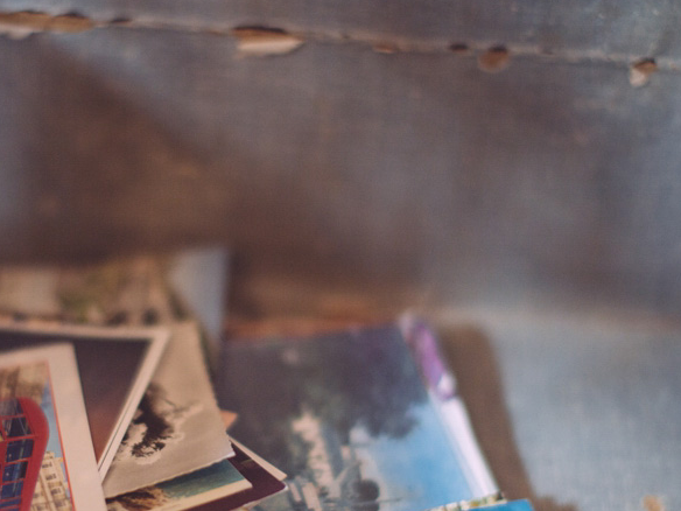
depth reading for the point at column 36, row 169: 572 mm
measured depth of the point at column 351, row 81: 533 mm
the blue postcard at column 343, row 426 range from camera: 532 mm
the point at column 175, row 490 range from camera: 457 mm
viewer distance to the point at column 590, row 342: 589 mm
